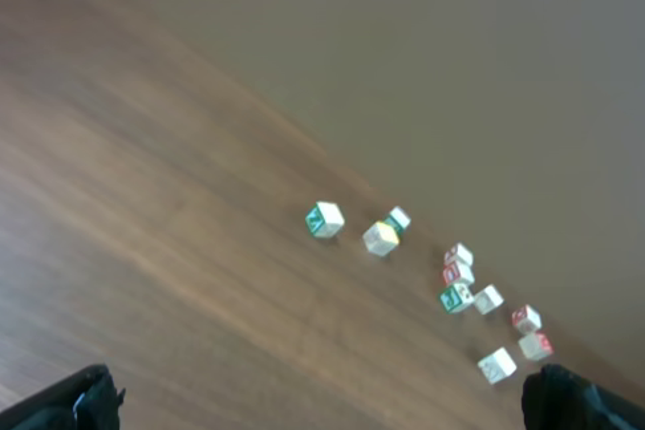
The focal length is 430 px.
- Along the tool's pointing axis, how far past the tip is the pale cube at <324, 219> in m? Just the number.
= 0.380
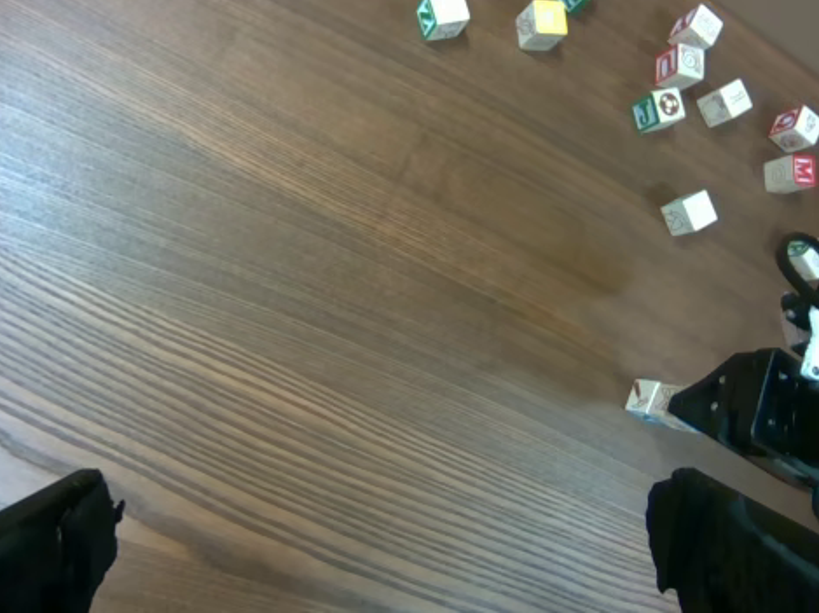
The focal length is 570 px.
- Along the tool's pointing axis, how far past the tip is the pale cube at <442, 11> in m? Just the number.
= 0.438
